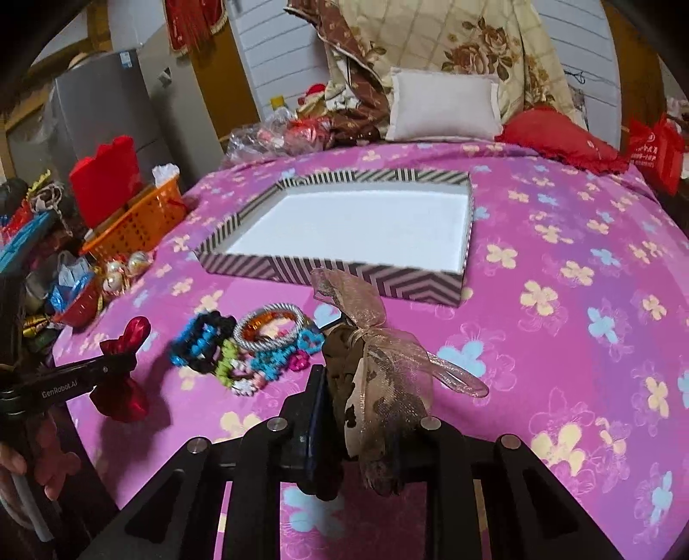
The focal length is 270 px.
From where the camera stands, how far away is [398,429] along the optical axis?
0.08m

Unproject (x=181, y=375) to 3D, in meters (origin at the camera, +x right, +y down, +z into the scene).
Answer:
(-0.162, 0.068, 0.218)

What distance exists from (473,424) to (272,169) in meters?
0.78

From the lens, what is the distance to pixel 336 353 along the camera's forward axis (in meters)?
0.13

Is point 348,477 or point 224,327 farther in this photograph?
point 224,327

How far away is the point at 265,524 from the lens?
4.0cm

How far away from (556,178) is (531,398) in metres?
0.47

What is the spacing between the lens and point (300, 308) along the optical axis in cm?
24.6

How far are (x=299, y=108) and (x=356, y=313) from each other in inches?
44.70

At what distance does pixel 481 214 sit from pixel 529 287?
14.0cm

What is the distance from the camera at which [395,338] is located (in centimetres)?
11.9

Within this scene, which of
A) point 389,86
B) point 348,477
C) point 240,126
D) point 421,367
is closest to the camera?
point 421,367

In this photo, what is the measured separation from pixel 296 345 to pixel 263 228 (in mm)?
255

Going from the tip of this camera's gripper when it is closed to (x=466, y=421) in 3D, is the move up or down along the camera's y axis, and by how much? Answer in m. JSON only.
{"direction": "down", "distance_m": 0.035}

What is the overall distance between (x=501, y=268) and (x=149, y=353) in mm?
399

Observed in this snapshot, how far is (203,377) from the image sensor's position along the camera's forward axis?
0.21 meters

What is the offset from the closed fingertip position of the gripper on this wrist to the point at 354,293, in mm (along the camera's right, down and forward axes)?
(3, -43, 10)

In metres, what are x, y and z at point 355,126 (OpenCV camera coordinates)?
(0.032, -0.616, 0.761)

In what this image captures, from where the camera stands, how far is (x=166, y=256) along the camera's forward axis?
1.421 ft

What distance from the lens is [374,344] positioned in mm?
117

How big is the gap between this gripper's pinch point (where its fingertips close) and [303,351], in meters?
0.08

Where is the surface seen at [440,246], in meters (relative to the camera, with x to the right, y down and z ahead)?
(0.100, -0.064, 0.265)

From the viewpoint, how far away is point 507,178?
0.37 metres

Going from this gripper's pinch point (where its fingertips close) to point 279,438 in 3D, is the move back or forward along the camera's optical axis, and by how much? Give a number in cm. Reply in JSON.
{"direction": "back", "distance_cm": 5.9}

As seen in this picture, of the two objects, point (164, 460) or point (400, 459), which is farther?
point (164, 460)

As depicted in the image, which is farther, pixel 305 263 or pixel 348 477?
pixel 305 263

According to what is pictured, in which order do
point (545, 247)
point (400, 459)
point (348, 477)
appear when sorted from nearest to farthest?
point (400, 459), point (348, 477), point (545, 247)
